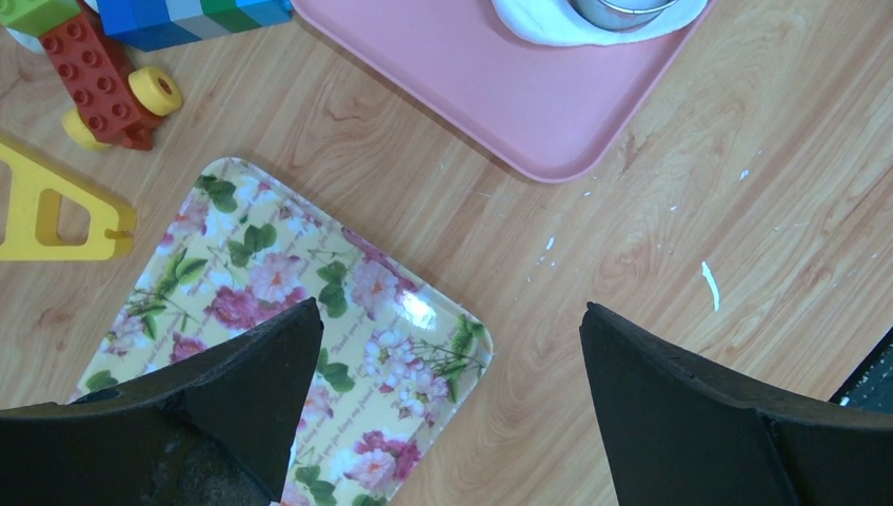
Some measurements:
(1) Are my fingertips within 30cm of the pink tray at <543, 102>? (yes/no)
Solution: Yes
(2) By how much should the gripper move forward to bring its tips level with the floral tray at <255, 252>?
Solution: 10.6cm
(3) What's the lateral misalignment of the floral tray at <255, 252> relative to the jaws?
Solution: 12.8cm left
